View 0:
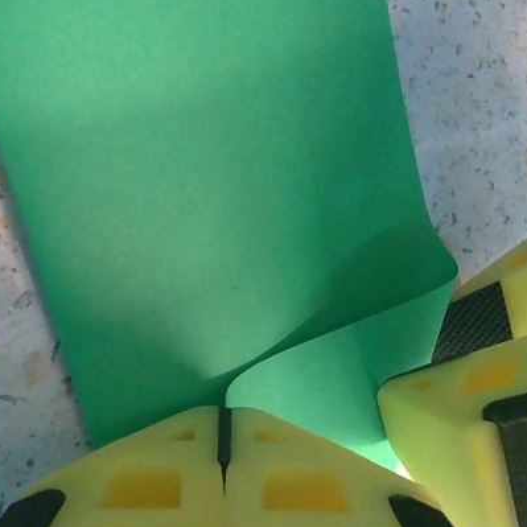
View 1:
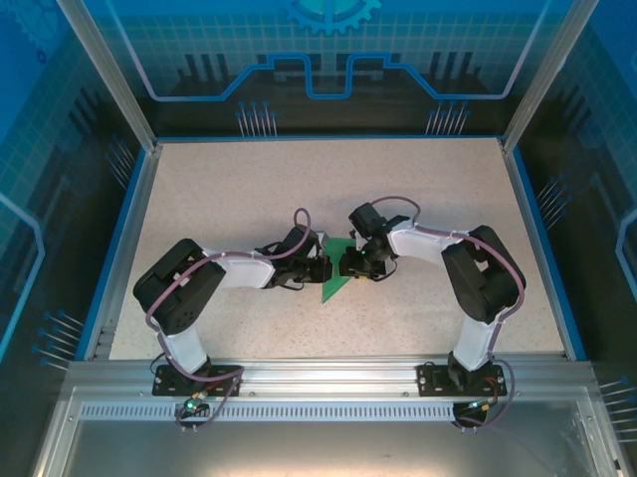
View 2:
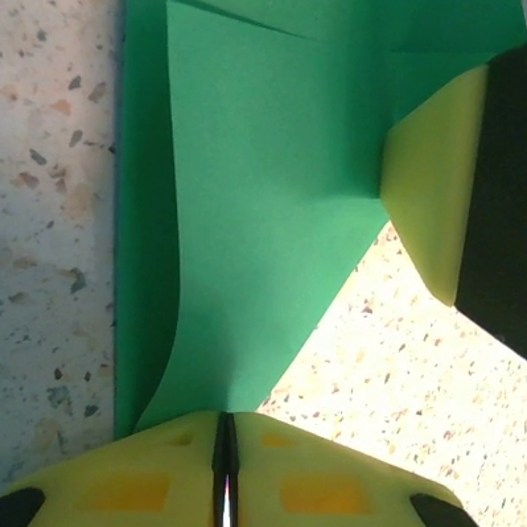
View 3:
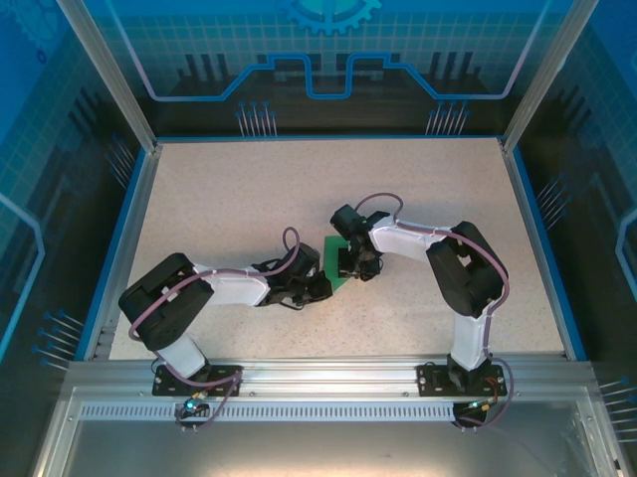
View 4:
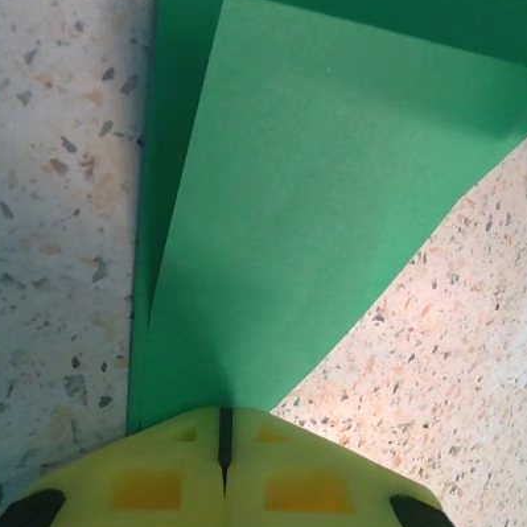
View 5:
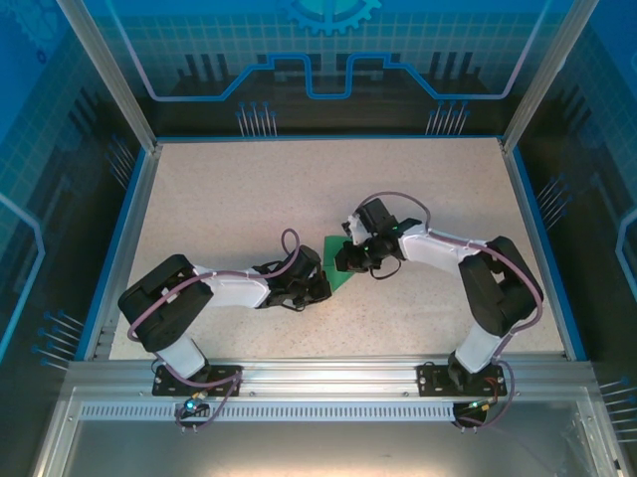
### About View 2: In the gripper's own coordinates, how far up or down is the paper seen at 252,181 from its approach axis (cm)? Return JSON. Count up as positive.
{"up_cm": 4.3}

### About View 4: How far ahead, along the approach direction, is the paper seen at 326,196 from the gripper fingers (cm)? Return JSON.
{"estimate_cm": 1.1}

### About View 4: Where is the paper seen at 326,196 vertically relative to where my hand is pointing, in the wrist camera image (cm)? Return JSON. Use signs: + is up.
{"up_cm": 4.2}

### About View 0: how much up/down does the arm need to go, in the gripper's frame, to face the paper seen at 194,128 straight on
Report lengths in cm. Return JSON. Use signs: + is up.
{"up_cm": 4.8}

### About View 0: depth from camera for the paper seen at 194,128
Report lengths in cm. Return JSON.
{"estimate_cm": 9.7}

